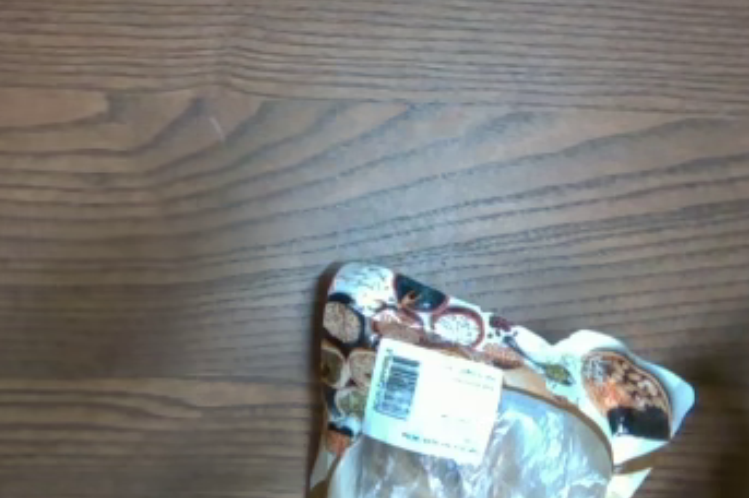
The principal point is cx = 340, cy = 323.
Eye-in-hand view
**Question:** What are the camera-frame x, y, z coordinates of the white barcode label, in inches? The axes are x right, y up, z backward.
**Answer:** [1.4, -1.0, -10.7]

